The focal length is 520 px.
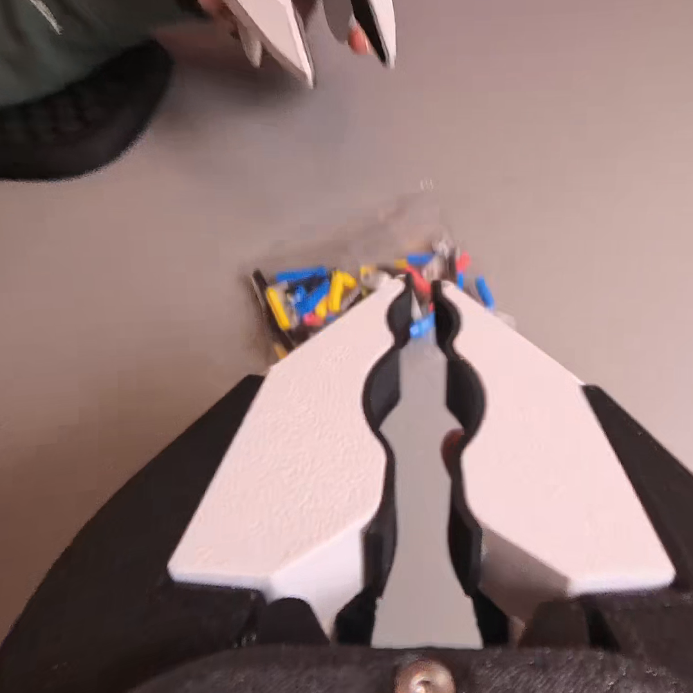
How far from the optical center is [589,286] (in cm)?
21.9

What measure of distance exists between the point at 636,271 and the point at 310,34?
27.5cm

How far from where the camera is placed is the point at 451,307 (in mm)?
118

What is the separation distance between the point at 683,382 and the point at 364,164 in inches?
7.77

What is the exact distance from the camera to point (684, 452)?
0.590 ft

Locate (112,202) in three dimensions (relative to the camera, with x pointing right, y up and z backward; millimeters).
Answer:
(-136, 88, -335)

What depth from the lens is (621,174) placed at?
0.237m

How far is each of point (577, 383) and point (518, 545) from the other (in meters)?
0.037

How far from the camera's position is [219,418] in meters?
0.091

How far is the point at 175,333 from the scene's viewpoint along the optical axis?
0.277m

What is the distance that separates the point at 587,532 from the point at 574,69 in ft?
0.970

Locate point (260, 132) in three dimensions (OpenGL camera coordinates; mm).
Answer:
(-50, 133, -326)

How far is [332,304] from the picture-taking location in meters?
0.246

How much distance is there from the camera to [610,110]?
25.6 cm

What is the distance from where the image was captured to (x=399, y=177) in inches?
10.95

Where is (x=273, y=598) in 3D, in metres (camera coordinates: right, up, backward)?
(-0.008, -0.030, -0.066)
